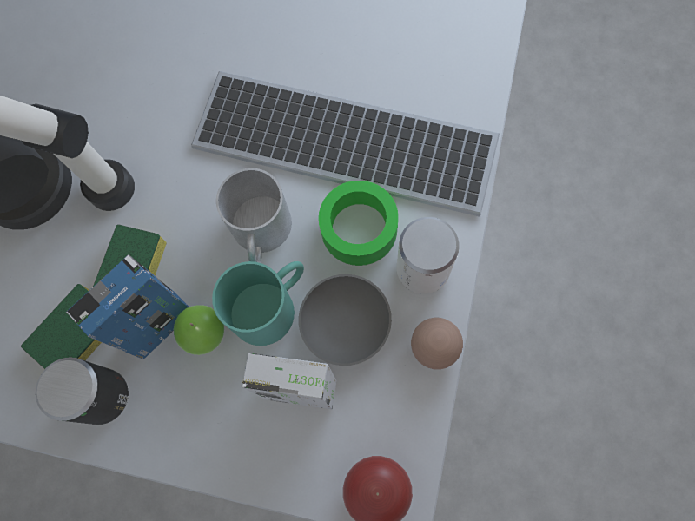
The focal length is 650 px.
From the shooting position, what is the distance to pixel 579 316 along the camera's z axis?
5.906 ft

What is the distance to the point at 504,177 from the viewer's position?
75.96 inches

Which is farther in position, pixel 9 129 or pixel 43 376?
pixel 43 376

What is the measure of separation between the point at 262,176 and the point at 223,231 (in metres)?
0.114

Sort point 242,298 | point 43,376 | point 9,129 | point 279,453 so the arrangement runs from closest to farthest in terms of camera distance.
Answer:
point 9,129 < point 43,376 < point 279,453 < point 242,298

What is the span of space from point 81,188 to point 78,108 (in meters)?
0.157

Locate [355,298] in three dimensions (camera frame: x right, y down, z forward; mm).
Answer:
(11, 52, 887)

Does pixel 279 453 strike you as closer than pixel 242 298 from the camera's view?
Yes

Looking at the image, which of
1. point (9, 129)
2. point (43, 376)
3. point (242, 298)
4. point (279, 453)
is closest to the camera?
point (9, 129)

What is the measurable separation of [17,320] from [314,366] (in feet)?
1.545

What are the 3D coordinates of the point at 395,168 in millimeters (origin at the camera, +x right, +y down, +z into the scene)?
(69, -131, 929)

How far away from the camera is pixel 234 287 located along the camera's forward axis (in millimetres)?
867

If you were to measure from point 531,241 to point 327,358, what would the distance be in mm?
1174

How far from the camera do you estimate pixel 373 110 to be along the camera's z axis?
0.957 metres

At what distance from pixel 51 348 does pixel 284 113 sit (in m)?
0.461

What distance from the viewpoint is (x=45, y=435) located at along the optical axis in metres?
0.858

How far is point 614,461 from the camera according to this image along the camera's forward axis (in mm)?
1687

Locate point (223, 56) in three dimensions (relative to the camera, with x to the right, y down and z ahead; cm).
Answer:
(-19.3, -31.8, 101.5)

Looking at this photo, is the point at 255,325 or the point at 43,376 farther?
the point at 255,325

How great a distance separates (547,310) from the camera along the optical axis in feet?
5.934

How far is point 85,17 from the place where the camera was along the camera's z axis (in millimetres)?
1047

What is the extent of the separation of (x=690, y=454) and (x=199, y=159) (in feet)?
4.835

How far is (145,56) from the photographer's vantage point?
1021 millimetres
